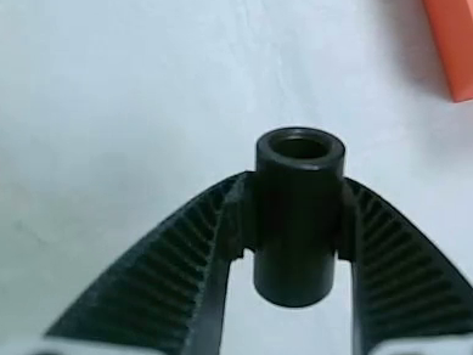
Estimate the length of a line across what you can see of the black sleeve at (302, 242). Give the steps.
Real size ≈ 4.7 cm
Edge pixels: (299, 308), (308, 127)
Size in pixels = sqrt((308 - 299)^2 + (308 - 127)^2) = 181 px
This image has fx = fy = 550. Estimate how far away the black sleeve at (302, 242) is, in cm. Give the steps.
Distance from the camera = focal length * real size / size in pixels = 550 * 4.7 / 181 = 14.3 cm
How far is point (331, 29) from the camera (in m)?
0.25
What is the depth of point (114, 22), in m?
0.25
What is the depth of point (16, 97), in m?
0.25
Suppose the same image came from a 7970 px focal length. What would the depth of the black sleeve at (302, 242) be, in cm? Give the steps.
Distance from the camera = focal length * real size / size in pixels = 7970 * 4.7 / 181 = 207.0 cm
